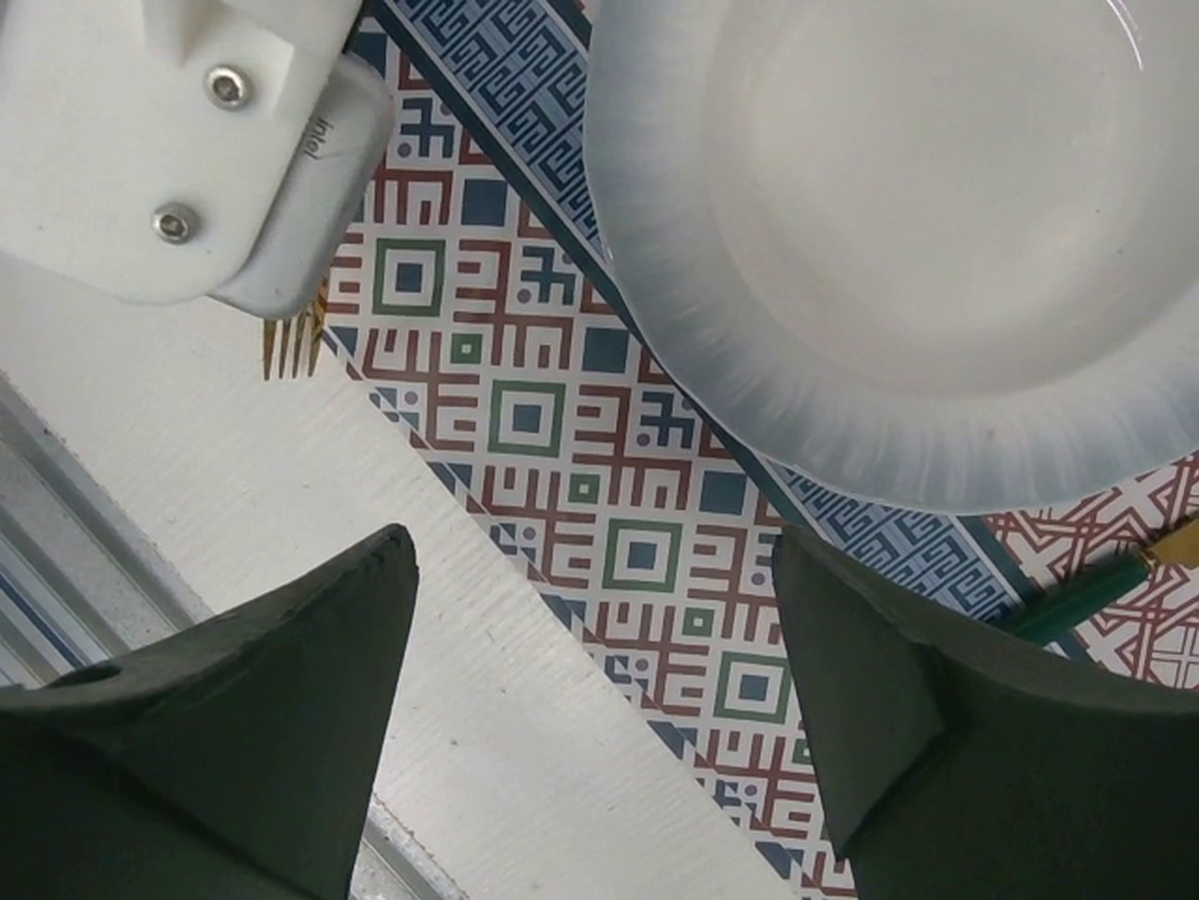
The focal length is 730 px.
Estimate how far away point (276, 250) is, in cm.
10.5
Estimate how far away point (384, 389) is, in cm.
25.0
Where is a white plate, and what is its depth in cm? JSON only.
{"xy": [902, 224], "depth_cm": 22.0}
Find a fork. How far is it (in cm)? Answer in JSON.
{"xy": [296, 336], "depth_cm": 25.1}
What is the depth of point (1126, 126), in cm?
21.0
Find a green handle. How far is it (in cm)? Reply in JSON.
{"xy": [1100, 585], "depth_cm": 23.3}
